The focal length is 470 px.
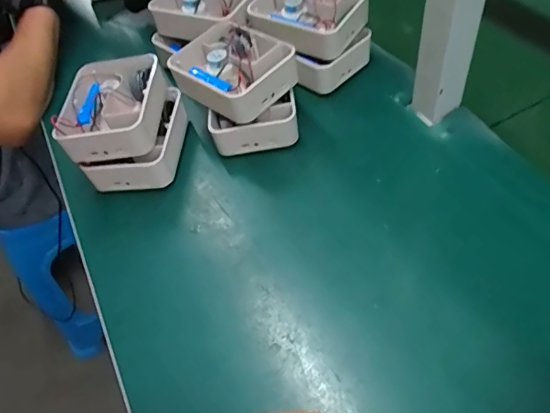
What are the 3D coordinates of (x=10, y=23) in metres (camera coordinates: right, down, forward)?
(-0.422, -0.291, 0.748)

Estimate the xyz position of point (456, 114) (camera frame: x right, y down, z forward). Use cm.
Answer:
(20.1, -10.2, 51.9)

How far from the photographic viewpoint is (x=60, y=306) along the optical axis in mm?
1035

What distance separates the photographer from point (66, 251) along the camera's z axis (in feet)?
3.155

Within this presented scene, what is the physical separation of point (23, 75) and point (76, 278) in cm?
50.3

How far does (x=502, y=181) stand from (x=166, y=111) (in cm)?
37.5

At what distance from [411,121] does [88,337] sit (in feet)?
3.133

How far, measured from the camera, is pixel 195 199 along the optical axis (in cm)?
52.4

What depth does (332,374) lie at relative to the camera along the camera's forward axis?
382mm

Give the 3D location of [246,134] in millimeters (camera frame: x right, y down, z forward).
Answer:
(-32, -81, 526)

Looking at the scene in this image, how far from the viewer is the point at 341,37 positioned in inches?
21.96

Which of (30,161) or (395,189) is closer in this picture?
(395,189)

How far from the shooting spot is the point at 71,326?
1.087 m

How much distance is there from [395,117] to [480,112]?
0.316 ft

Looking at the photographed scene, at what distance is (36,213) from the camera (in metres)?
0.880

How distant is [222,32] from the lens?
0.563 metres

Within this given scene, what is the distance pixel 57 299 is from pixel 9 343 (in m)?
0.691

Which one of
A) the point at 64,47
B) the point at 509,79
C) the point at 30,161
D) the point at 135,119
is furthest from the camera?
the point at 30,161

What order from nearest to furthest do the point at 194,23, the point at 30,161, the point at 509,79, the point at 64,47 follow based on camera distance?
1. the point at 509,79
2. the point at 194,23
3. the point at 64,47
4. the point at 30,161

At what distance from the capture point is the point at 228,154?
0.545m

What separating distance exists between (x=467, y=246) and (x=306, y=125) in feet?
0.730

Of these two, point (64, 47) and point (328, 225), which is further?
point (64, 47)

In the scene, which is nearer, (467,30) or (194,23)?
(467,30)
